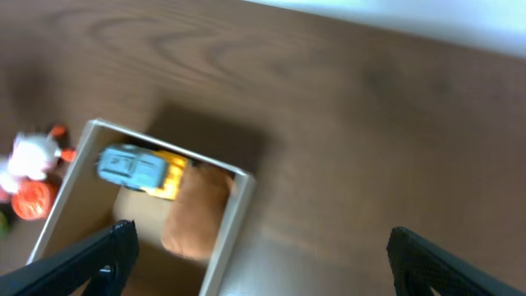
I need to move sideways to line up with the pink toy at (37, 152), and the move is 30.7 cm to the left.
Moving straight along its axis, the tool tip reaches the level of the pink toy at (37, 152) after 25.1 cm.
